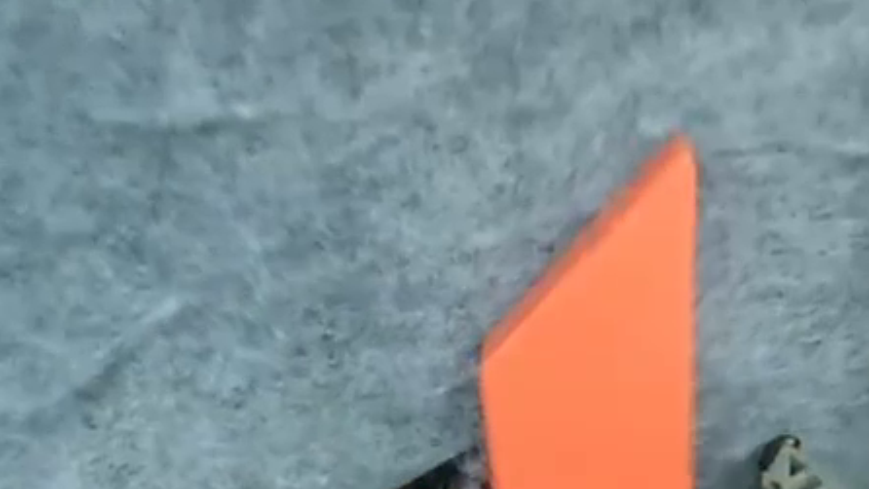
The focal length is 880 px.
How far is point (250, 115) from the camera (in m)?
0.096
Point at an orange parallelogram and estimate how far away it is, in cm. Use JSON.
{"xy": [587, 369], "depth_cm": 10.4}
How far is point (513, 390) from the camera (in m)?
0.106
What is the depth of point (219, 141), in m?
0.097
